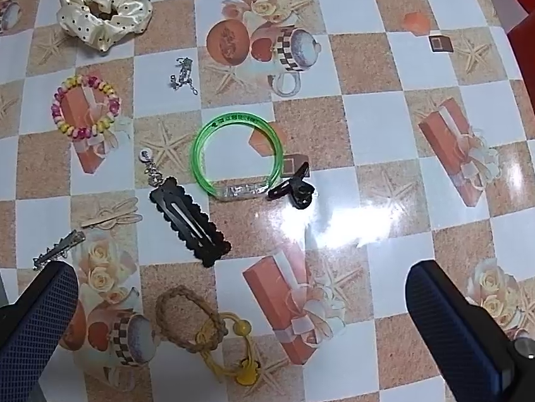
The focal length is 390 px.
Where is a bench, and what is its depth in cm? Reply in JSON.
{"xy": [377, 76], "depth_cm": 35.3}
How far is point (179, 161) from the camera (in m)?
0.340
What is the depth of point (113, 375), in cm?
28.9
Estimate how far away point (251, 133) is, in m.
0.343
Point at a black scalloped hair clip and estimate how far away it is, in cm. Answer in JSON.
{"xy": [190, 222], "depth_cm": 32.1}
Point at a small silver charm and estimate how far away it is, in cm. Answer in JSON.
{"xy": [151, 168], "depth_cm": 33.8}
